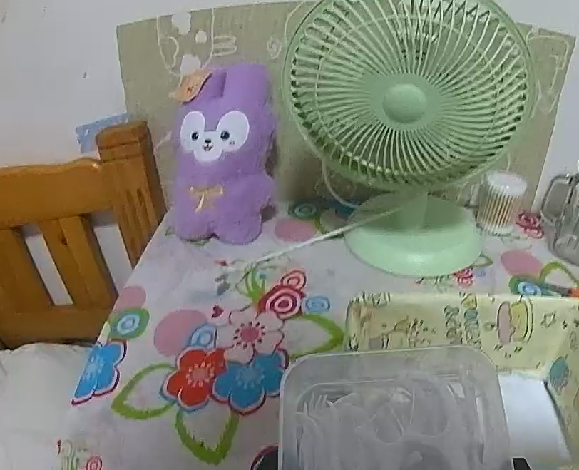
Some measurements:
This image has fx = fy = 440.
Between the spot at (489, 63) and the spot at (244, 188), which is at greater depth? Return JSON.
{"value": "spot at (244, 188)"}
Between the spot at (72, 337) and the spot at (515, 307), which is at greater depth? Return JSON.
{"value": "spot at (72, 337)"}
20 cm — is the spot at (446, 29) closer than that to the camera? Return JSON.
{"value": false}
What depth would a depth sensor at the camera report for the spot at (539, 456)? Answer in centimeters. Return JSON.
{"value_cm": 27.1}
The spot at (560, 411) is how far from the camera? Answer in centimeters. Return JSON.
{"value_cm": 29.5}
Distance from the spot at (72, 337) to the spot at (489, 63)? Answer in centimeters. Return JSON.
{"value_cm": 82.5}
